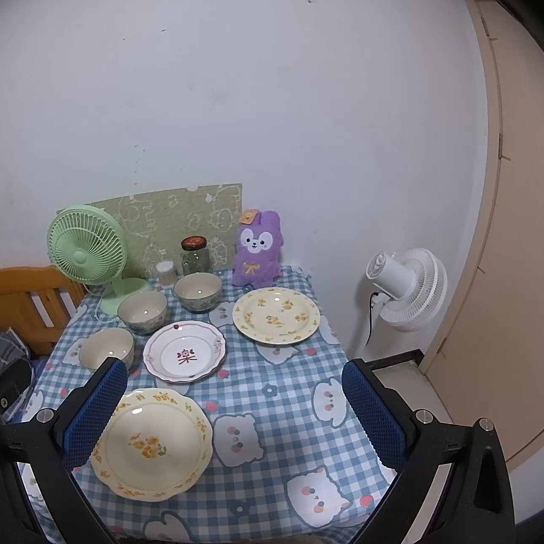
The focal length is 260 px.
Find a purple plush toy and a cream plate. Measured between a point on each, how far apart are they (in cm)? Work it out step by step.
Purple plush toy: pixel (256, 265), depth ≈ 71.0 cm
Cream plate: pixel (268, 315), depth ≈ 64.1 cm
Difference in the image plane ≈ 13.1 cm
Depth difference = 71.0 - 64.1 = 6.9 cm
Distance = √(difference in the image plane² + depth difference²) = √(13.1² + 6.9²) = 14.8 cm
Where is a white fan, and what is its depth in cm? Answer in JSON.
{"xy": [410, 279], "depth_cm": 68.1}
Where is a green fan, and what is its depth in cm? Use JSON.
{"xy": [85, 239], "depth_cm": 50.9}
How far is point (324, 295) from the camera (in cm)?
94.0
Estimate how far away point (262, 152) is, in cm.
65.1
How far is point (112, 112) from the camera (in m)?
0.538
